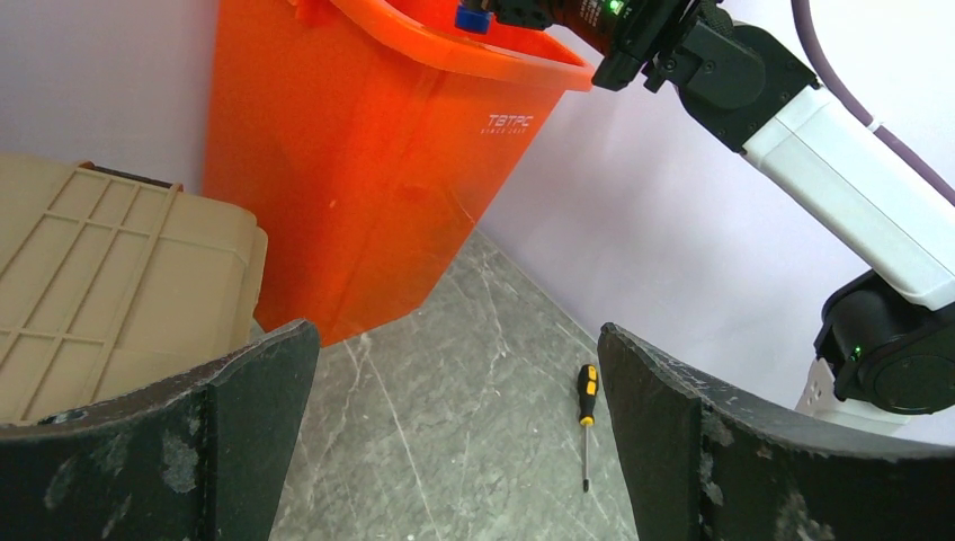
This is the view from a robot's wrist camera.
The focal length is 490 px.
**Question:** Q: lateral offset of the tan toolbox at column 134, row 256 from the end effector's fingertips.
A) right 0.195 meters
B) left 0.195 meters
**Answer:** B

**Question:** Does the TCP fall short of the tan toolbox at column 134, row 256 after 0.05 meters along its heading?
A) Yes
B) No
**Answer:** A

